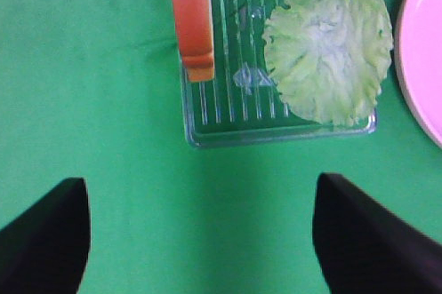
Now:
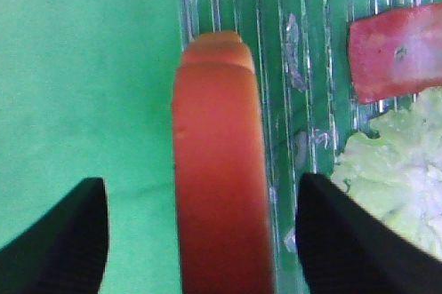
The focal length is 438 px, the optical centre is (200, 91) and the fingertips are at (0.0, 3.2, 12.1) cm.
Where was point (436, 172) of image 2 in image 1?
[324, 26]
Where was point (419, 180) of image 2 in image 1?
[316, 33]
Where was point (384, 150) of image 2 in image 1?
[294, 16]
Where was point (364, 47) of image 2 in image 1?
out of view
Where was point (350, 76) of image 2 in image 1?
out of view
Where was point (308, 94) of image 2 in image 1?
out of view
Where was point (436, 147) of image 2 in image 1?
[323, 9]
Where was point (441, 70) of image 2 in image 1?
out of view
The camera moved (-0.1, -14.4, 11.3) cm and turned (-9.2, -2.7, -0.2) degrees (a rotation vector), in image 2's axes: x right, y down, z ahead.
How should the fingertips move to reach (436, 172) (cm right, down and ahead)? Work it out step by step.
Same point in image 1: (324, 26)
Lens distortion: small
Without the rotation = (324, 26) rotated by (9.2, 2.7, 0.2) degrees = (352, -49)
Disparity in y = -49 - 172 = -221 px
Pixels from centre = -49 - 91 = -140 px
Depth = (focal length × move down - pixels from centre × move ahead) / disparity = (438 × (-14.4) - (-140) × 11.3) / (-221) = (-6307.2 - (-1582)) / (-221) = -4725.2 / (-221) = 21.4 cm
Right of the camera = (x - centre x) × depth / focal length = (436 - 200) × 21.4 / 438 = 11.5 cm
Down from the camera = (y - centre y) × depth / focal length = (172 - 91) × 21.4 / 438 = 4.0 cm
Offset = (right, down, depth) - fingertips = (11.5, 4.0, 21.4) - (0.0, 3.2, 12.1) = (11.5, 0.8, 9.3) cm
Between the fingers? no
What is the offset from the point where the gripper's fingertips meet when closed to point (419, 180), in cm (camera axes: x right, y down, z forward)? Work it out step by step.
Same point in image 1: (316, 33)
Lens distortion: small
Without the rotation = (316, 33) rotated by (9.2, 2.7, 0.2) degrees = (343, -42)
Disparity in y = -42 - 180 = -222 px
Pixels from centre = -42 - 91 = -133 px
Depth = (focal length × move down - pixels from centre × move ahead) / disparity = (438 × (-14.4) - (-133) × 11.3) / (-222) = (-6307.2 - (-1502.9)) / (-222) = -4804.3 / (-222) = 21.6 cm
Right of the camera = (x - centre x) × depth / focal length = (419 - 200) × 21.6 / 438 = 10.8 cm
Down from the camera = (y - centre y) × depth / focal length = (180 - 91) × 21.6 / 438 = 4.4 cm
Offset = (right, down, depth) - fingertips = (10.8, 4.4, 21.6) - (0.0, 3.2, 12.1) = (10.8, 1.2, 9.5) cm
Between the fingers? no
